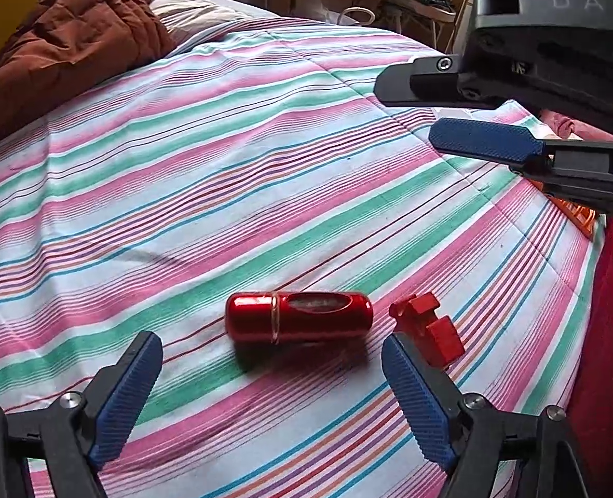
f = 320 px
- measured depth of the shiny red capsule-shaped case at pixel <298, 316>: 14.5 centimetres
- sensor-to-small red plastic block at pixel <428, 328> distance: 14.0 centimetres
- the point at <207, 282> z-depth: 17.3 centimetres
- camera range gap the striped bedspread at pixel <191, 175> over the point at <99, 218>: 3.4 centimetres
